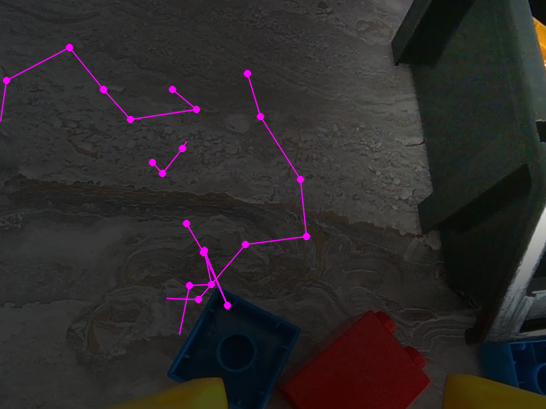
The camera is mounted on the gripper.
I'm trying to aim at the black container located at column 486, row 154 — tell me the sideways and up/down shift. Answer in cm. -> right by 5.2 centimeters, up by 4.2 centimeters
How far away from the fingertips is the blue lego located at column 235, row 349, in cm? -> 5.5 centimeters
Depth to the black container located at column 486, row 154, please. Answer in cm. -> 13.5 centimeters
